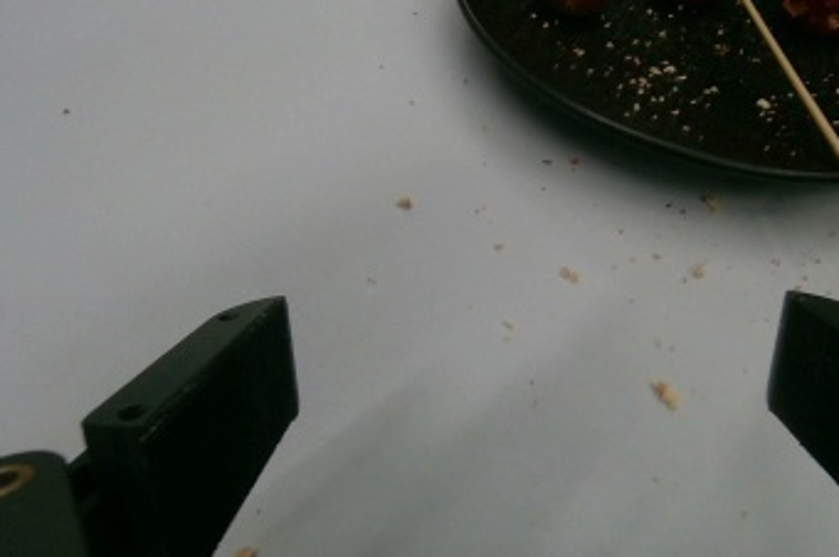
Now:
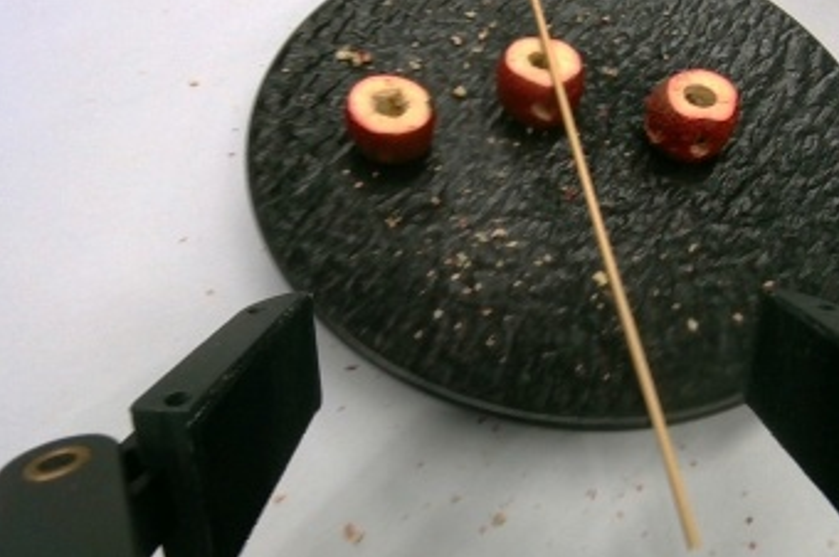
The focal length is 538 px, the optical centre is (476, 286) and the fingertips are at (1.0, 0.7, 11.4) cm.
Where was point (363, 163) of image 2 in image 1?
[547, 12]
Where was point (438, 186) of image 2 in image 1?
[611, 35]
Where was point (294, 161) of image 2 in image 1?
[491, 2]
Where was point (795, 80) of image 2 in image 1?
out of view
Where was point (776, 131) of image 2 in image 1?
out of view
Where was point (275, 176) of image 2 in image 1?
[479, 6]
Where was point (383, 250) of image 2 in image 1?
[576, 68]
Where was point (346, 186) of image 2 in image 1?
[536, 24]
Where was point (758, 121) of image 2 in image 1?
out of view
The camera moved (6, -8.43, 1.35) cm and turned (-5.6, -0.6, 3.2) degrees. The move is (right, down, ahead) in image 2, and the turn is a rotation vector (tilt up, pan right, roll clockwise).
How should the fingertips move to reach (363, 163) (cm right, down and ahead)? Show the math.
Match in image 1: (547, 12)
Lens distortion: small
Without the rotation = (547, 12) rotated by (5.6, 0.6, -3.2) degrees = (539, -62)
Parallax in y = -62 - 163 = -225 px
Pixels from centre = -62 - 286 = -348 px
Depth = (focal length · move down - pixels from centre · move ahead) / parallax = (538 · (-8.43) - (-348) · 1.35) / (-225) = (-4535.34 - (-469.8)) / (-225) = -4065.54 / (-225) = 18.1 cm
Right of the camera = (x - centre x) · depth / focal length = (363 - 476) · 18.1 / 538 = -3.8 cm
Down from the camera = (y - centre y) · depth / focal length = (163 - 286) · 18.1 / 538 = -4.1 cm
From the fingertips = (right, down, depth) - fingertips = (-3.8, -4.1, 18.1) - (1.0, 0.7, 11.4) = (-4.8, -4.8, 6.7) cm
Between the fingers? no
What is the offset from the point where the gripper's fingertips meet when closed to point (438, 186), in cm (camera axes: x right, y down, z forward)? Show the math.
Match in image 1: (611, 35)
Lens distortion: small
Without the rotation = (611, 35) rotated by (5.6, 0.6, -3.2) degrees = (608, -41)
Parallax in y = -41 - 186 = -227 px
Pixels from centre = -41 - 286 = -327 px
Depth = (focal length · move down - pixels from centre · move ahead) / parallax = (538 · (-8.43) - (-327) · 1.35) / (-227) = (-4535.34 - (-441.45)) / (-227) = -4093.89 / (-227) = 18.0 cm
Right of the camera = (x - centre x) · depth / focal length = (438 - 476) · 18.0 / 538 = -1.3 cm
Down from the camera = (y - centre y) · depth / focal length = (186 - 286) · 18.0 / 538 = -3.3 cm
From the fingertips = (right, down, depth) - fingertips = (-1.3, -3.3, 18.0) - (1.0, 0.7, 11.4) = (-2.3, -4.0, 6.6) cm
Between the fingers? no
